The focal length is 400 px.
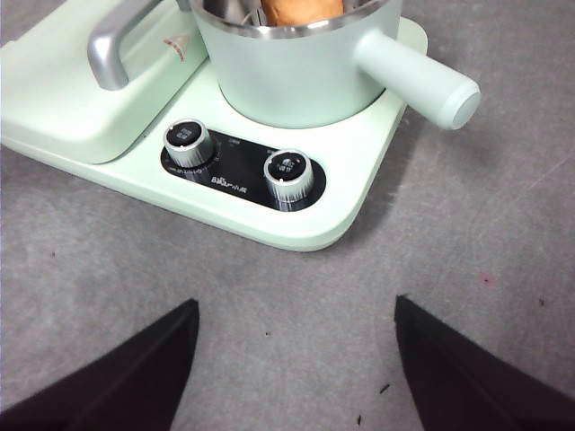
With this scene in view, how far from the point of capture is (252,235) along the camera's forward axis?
288 mm

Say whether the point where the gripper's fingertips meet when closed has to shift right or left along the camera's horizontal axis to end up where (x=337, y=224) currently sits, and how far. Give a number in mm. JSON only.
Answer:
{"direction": "right", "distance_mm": 28}

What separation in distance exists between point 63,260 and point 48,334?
0.207 feet

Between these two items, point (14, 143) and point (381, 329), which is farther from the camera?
point (14, 143)

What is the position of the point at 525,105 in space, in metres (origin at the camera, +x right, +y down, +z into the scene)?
(0.216, -0.102, 0.382)

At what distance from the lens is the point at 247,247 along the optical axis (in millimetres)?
332

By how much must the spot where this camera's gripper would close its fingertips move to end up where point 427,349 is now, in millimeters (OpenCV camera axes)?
(30, 2, -28)

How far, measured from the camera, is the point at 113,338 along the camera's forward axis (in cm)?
30.1

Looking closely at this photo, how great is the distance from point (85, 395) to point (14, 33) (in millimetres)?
654

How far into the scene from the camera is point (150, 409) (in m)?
0.091

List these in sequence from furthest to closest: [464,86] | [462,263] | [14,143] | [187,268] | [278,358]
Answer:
[14,143], [187,268], [462,263], [278,358], [464,86]

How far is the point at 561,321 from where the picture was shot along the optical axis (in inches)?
10.78

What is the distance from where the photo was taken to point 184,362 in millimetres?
110

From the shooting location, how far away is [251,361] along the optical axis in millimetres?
281

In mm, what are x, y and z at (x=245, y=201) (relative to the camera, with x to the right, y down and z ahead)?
(-35, -9, 288)

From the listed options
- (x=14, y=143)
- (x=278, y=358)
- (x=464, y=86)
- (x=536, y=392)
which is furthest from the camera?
(x=14, y=143)

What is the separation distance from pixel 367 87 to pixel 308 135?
5.7cm

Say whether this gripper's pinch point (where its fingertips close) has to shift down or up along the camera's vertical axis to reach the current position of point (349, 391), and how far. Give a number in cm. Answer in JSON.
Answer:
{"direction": "down", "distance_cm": 8.5}

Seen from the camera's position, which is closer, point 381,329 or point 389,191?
point 381,329

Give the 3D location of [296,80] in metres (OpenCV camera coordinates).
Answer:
(0.002, -0.093, 0.281)

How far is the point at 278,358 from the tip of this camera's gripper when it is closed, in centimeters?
17.3

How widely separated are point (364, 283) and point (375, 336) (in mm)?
40

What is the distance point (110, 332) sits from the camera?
0.304m

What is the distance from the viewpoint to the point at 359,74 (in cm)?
28.9

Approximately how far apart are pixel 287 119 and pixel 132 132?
0.405 feet

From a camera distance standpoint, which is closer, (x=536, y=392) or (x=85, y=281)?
(x=536, y=392)

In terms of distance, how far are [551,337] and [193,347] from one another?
0.254m
